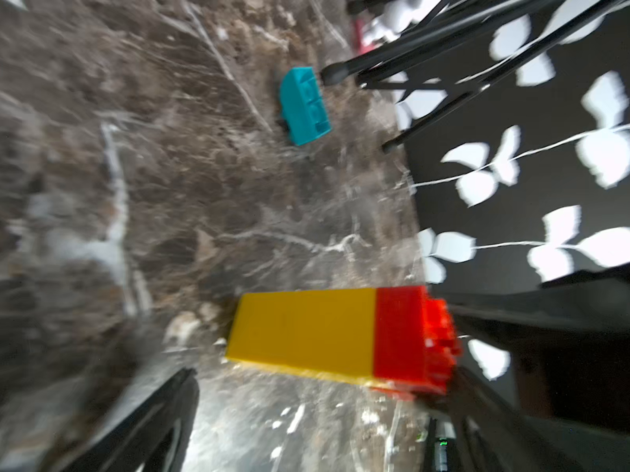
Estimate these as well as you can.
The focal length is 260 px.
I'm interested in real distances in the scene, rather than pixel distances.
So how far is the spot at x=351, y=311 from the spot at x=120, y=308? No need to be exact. 87 mm.
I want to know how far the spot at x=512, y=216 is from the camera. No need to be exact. 615 mm.
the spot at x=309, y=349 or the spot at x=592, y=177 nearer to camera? The spot at x=309, y=349.
